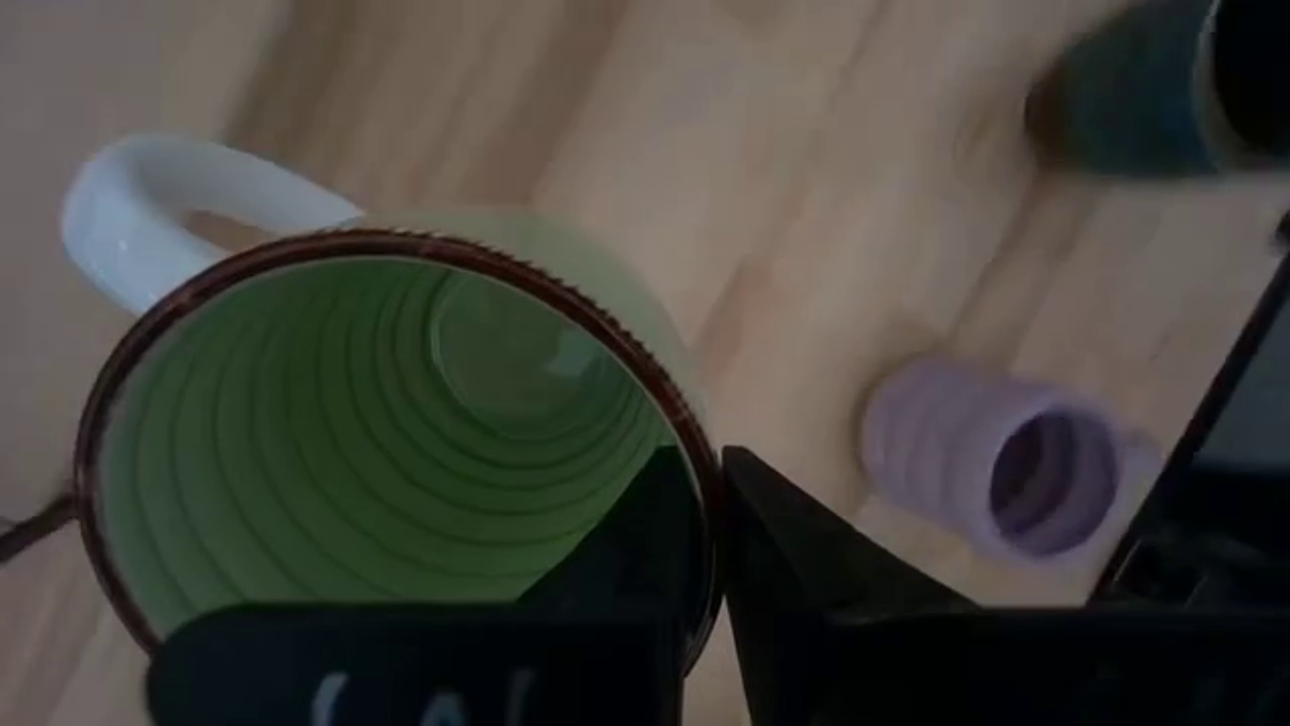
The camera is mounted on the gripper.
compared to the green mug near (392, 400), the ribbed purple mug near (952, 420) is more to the right in this shot.
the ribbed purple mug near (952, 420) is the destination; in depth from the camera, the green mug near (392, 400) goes farther
